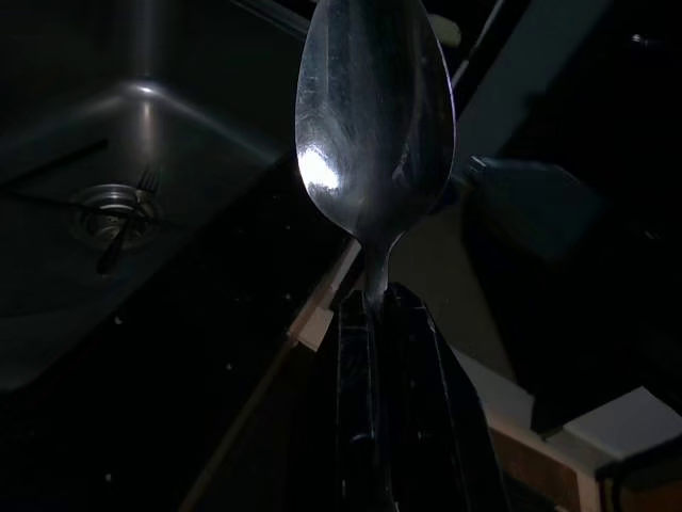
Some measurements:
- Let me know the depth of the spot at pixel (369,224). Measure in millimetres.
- Roughly 119 mm
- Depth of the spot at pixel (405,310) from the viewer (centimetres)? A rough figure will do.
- Roughly 9 cm
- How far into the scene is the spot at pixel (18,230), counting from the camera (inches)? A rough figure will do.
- Roughly 19 in
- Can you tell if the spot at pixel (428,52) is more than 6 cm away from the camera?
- Yes
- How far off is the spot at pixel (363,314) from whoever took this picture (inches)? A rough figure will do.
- Roughly 4 in
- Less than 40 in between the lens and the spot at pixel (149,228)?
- Yes
